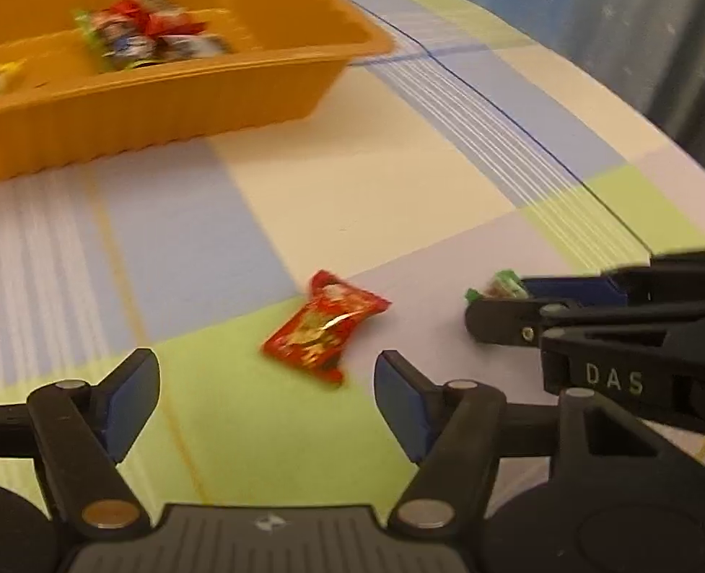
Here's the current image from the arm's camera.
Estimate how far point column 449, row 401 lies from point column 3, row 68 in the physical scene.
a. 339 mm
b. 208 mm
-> a
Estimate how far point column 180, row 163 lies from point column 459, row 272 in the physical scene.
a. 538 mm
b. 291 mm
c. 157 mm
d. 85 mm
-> c
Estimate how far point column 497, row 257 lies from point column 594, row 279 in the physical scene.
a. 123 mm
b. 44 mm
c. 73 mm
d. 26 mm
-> c
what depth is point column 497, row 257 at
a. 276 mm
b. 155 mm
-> a
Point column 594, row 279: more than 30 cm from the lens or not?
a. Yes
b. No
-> b
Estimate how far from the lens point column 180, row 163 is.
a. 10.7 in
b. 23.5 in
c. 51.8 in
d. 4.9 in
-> a
